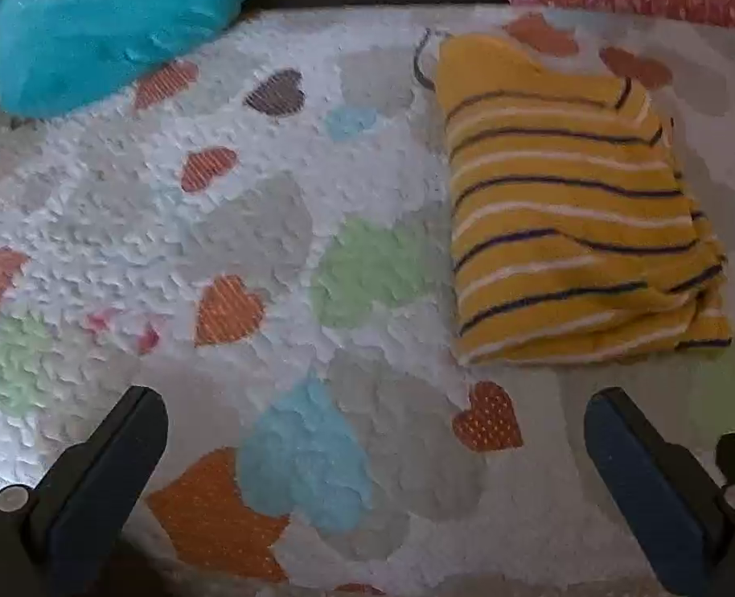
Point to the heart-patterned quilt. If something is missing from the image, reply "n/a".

x=236, y=228

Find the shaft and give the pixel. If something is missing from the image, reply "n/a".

n/a

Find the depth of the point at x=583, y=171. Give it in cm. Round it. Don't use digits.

Thirty-one centimetres.

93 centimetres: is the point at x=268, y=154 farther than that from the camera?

No.

